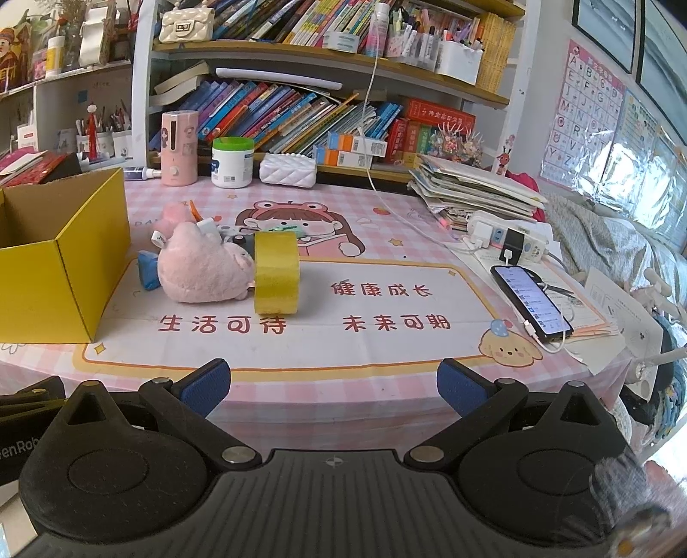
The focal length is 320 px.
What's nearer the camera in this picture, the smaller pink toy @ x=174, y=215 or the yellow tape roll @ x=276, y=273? yellow tape roll
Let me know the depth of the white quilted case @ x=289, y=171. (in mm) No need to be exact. 646
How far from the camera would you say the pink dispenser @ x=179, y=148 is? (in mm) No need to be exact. 565
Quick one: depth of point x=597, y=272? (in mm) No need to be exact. 889
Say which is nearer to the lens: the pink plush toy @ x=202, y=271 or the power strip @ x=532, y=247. pink plush toy
